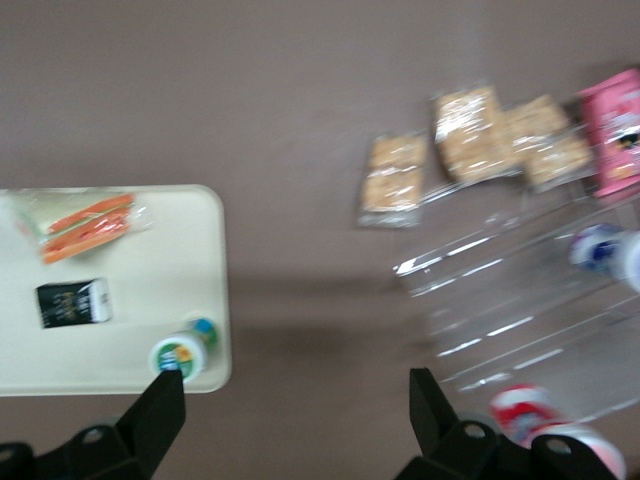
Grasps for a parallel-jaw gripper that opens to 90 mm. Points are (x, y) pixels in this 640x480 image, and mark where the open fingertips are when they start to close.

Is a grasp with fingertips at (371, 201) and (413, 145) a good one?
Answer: No

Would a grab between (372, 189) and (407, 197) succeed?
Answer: No

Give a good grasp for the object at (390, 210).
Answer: [[357, 175], [425, 184]]

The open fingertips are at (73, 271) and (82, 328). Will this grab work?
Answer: Yes

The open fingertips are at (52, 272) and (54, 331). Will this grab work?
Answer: Yes

